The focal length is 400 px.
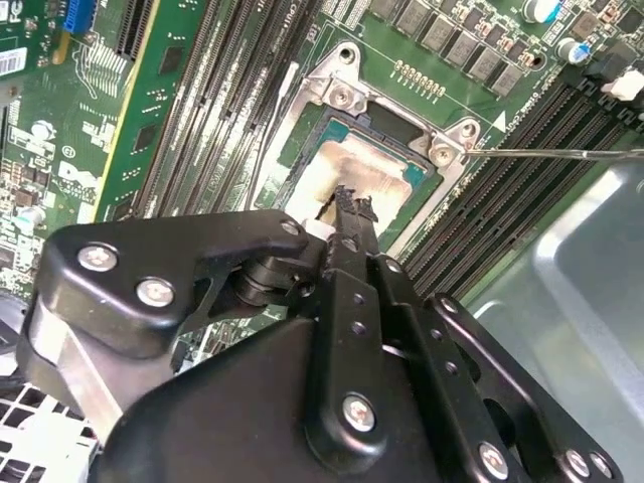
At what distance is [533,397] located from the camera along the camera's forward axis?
0.09 meters

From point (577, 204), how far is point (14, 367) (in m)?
0.32

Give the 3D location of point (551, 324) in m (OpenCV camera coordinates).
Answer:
(0.096, 0.035, 0.163)

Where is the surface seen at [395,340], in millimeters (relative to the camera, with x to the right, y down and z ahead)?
(19, 25, 98)

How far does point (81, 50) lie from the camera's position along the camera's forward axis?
14.3cm

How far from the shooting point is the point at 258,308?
110 mm

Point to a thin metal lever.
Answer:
(562,152)

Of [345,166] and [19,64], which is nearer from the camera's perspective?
[19,64]

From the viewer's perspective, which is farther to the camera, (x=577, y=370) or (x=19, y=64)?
(x=577, y=370)

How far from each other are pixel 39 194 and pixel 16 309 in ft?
0.31

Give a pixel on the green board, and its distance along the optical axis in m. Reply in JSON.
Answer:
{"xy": [166, 97], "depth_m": 0.140}

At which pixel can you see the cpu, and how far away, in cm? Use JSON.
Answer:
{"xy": [381, 168], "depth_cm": 15.9}

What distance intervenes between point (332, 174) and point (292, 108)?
3.0cm

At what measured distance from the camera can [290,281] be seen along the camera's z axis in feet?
0.37

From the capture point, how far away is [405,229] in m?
0.18

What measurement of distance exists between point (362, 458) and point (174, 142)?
0.14m

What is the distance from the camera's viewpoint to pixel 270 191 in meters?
0.17

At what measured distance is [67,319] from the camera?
0.07m

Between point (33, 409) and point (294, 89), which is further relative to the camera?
point (33, 409)

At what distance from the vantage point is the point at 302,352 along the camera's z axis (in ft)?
0.25
